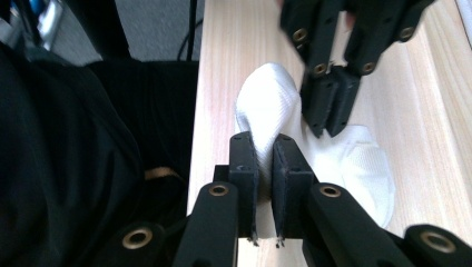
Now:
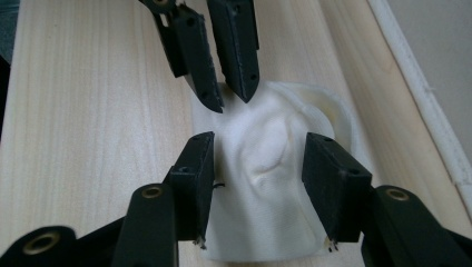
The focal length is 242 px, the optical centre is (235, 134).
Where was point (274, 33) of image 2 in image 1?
[388, 57]
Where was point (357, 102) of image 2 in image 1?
[451, 118]
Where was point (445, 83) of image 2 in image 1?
out of view
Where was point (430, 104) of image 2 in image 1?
out of view
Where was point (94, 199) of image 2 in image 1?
hidden
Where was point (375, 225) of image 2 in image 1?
on the gripper
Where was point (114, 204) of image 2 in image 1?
hidden
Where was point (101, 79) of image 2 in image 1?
hidden
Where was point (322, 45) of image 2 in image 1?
[426, 71]
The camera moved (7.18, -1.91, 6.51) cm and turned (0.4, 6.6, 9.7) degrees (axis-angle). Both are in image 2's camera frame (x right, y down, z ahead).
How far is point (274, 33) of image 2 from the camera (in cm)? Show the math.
Same point in image 1: (388, 57)
Lens distortion: small
With the camera's turn undone = (388, 57) rotated by (-0.4, -6.6, -9.7) degrees = (338, 42)
Disparity in x = 338 - 274 = 64 px
Pixels from centre = 338 - 235 = 103 px
Depth = (focal length · move right - pixels from centre · move ahead) / disparity = (242 · 7.18 - 103 · 6.51) / 64 = (1737.56 - 670.53) / 64 = 1067.03 / 64 = 16.7 cm
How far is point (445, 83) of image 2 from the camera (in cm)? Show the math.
Same point in image 1: out of view, so can't triangulate
Depth ≈ 12.9 cm
